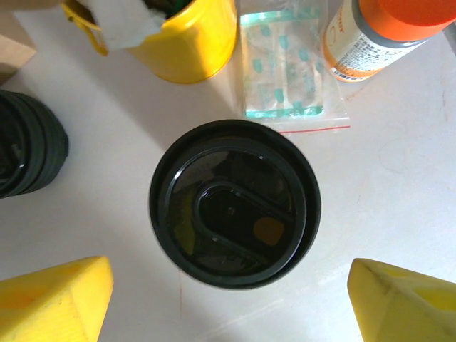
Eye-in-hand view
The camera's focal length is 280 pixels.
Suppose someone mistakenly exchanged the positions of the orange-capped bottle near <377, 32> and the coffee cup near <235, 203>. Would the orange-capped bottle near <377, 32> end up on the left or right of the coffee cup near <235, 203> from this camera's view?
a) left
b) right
a
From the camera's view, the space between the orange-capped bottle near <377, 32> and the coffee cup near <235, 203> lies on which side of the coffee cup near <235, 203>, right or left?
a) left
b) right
b
